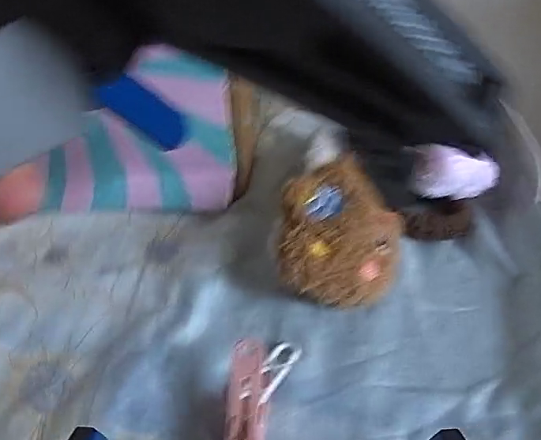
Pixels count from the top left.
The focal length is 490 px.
What is the depth value of the surface at column 508, row 191, in inches? Round it.
10 inches

Quick one: depth of the surface at column 264, row 296, in inches? Round it.
8 inches

Camera-to-surface at column 261, row 315 range, in inches? Round it.
8 inches

